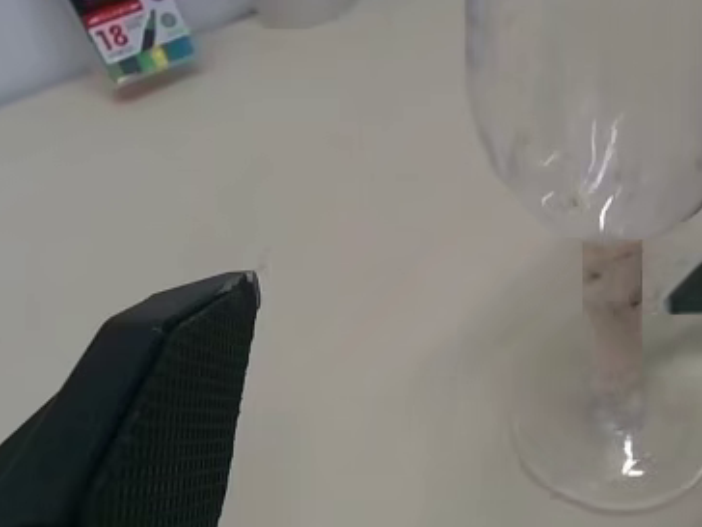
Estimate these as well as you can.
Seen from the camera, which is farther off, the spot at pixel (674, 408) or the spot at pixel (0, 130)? spot at pixel (0, 130)
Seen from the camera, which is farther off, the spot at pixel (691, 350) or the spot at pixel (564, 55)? spot at pixel (691, 350)
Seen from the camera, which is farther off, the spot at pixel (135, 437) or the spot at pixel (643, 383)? spot at pixel (643, 383)
